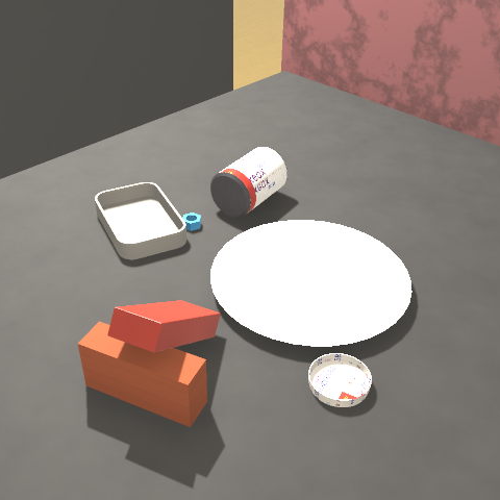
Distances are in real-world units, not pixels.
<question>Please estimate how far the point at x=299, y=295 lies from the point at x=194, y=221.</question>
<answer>210 millimeters.</answer>
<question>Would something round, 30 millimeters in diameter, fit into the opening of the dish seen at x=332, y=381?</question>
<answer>Yep.</answer>
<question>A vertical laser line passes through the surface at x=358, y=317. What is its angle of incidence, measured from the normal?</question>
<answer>15 deg.</answer>
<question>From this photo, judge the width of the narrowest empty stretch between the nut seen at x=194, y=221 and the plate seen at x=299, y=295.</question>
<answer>68 millimeters.</answer>
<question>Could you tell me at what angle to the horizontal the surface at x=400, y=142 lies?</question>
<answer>0 deg.</answer>
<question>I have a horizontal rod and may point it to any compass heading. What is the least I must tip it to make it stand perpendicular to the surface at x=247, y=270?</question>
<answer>73 deg.</answer>
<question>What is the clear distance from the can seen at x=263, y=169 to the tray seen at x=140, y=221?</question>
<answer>63 millimeters.</answer>
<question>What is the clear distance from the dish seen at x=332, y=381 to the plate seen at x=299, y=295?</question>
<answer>9 millimeters.</answer>
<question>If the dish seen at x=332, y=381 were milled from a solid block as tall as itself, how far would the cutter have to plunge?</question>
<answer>10 millimeters.</answer>
